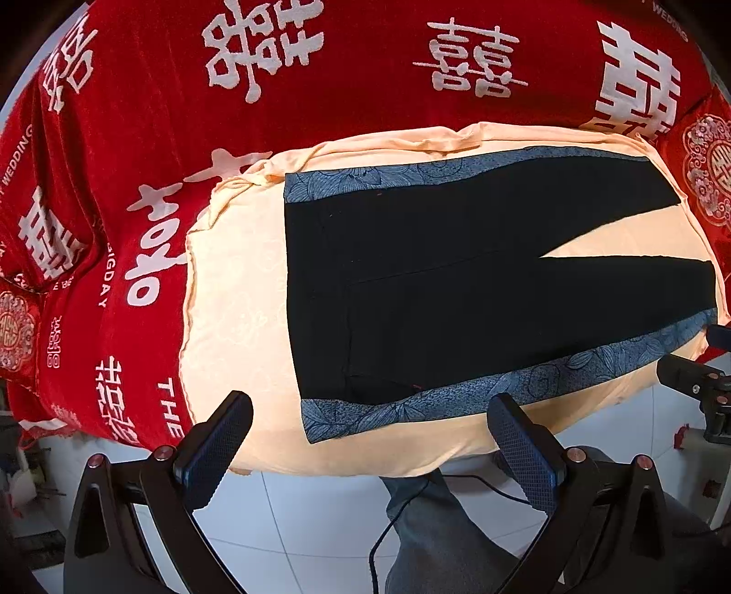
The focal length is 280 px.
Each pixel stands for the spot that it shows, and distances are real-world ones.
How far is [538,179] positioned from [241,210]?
46.5 cm

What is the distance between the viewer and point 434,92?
326 mm

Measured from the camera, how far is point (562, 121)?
0.348 m

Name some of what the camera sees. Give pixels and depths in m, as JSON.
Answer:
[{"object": "red bedspread", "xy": [366, 69], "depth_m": 0.283}, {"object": "cream cloth", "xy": [238, 311], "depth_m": 0.353}]

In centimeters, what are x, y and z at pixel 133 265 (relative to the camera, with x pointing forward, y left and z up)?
(40.7, 45.3, 8.9)

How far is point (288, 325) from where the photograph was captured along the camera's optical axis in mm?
314

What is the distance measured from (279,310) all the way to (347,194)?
0.588ft

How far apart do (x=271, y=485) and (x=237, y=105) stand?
3.162 ft

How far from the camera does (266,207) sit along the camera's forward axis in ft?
1.282

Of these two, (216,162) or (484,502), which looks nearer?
(216,162)

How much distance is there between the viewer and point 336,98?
32.7 cm

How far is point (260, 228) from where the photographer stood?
0.381 m

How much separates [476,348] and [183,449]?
0.948 ft

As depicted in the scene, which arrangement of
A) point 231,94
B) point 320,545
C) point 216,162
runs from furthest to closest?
point 320,545 → point 216,162 → point 231,94

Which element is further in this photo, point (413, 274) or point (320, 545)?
point (320, 545)

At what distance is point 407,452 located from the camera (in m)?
0.321

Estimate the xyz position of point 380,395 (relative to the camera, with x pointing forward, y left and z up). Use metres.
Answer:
(0.292, -0.016, -0.091)

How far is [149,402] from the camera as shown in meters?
0.356
